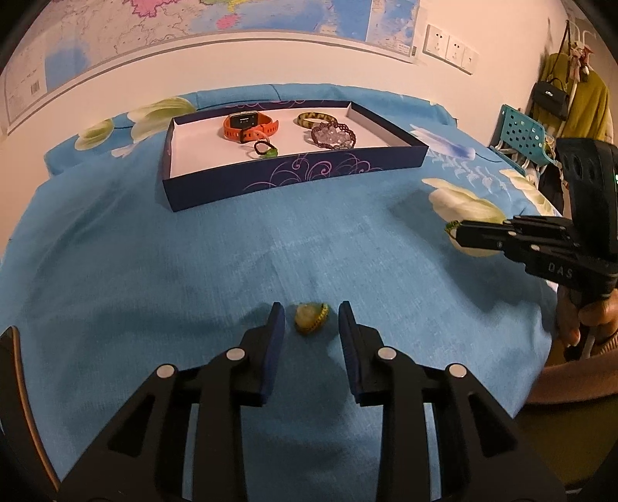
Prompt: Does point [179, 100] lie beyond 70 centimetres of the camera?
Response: no

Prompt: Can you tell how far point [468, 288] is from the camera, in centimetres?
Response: 15.5

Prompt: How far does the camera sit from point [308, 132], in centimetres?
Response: 30.1

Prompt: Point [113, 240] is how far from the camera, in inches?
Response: 5.7

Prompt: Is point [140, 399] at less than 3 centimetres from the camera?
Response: no

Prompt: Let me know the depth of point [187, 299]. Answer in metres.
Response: 0.126

